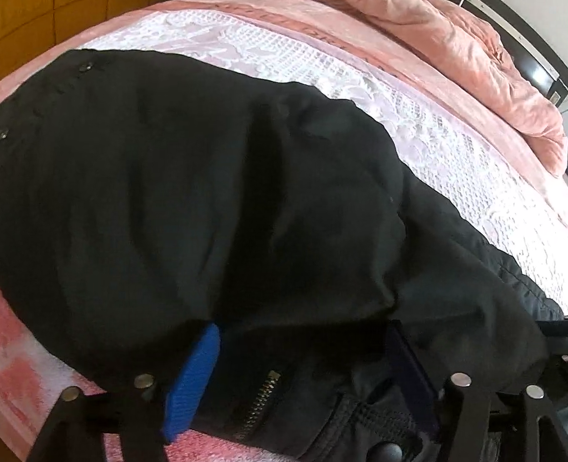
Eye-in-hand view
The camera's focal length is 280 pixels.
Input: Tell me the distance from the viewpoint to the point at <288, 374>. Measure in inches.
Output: 4.3 in
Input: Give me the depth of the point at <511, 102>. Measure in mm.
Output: 631 mm
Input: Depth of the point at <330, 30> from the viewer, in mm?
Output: 522 mm
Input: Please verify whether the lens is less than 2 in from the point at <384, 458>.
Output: no
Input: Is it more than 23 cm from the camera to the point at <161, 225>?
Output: no
